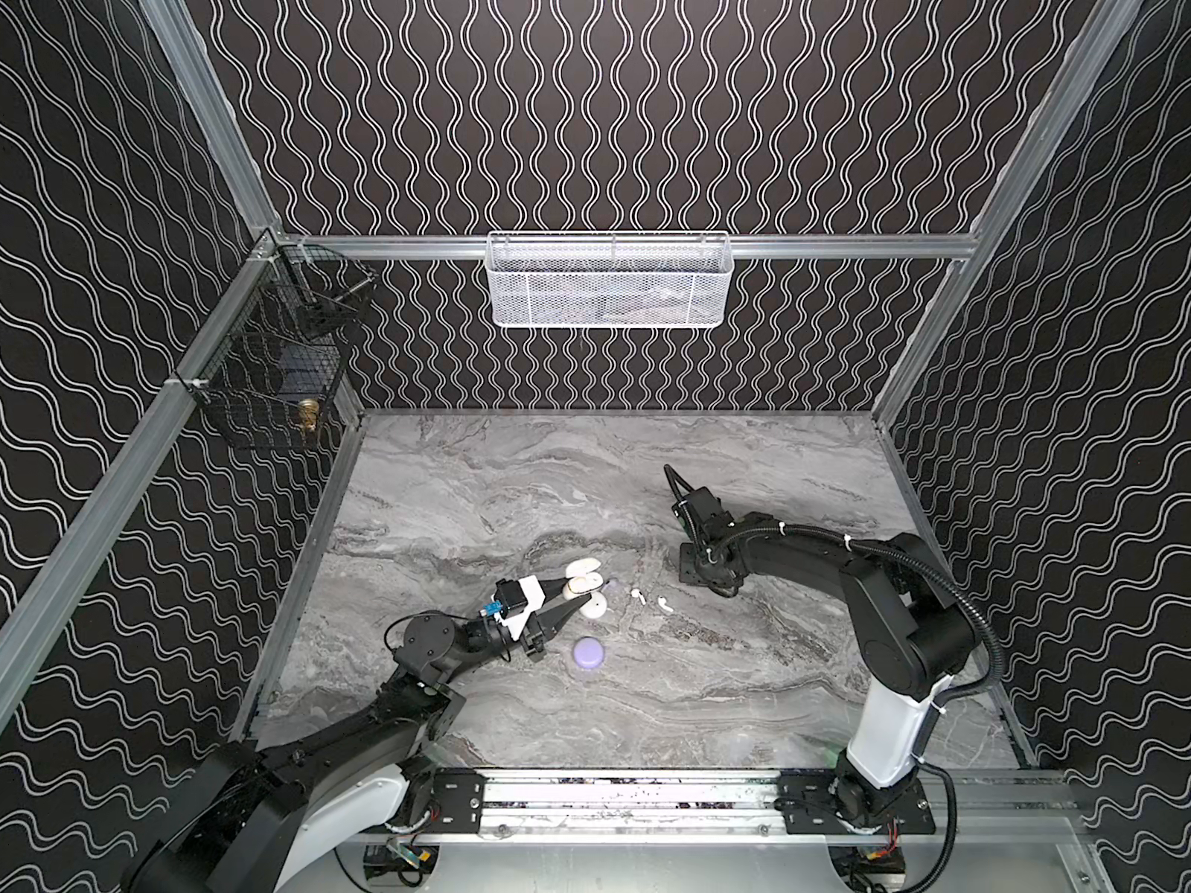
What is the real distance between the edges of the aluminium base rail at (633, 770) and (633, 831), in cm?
7.3
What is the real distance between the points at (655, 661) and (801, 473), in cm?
50.3
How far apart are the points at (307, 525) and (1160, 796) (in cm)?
132.5
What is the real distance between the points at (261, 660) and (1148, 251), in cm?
137.5
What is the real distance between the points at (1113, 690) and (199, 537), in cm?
123.5
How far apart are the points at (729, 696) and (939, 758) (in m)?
0.303
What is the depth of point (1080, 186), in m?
0.761
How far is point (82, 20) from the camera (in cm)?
59.5
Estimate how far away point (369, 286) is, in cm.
93.0
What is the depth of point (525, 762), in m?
0.798
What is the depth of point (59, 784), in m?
0.575
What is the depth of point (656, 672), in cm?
88.0
